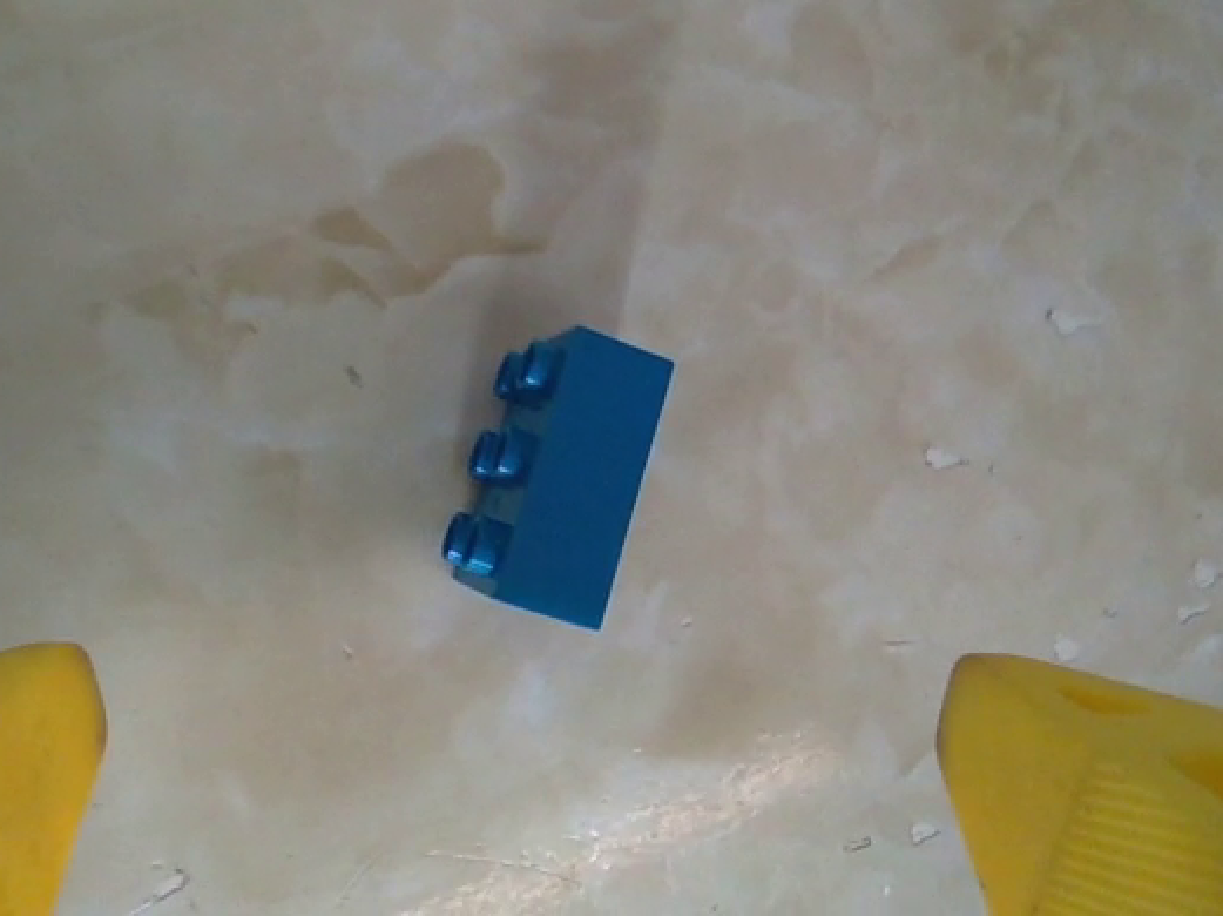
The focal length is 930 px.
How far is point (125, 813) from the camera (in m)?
0.157
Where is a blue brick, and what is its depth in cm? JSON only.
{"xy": [562, 475], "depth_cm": 15.4}
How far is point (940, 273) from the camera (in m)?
0.217
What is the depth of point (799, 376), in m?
0.204
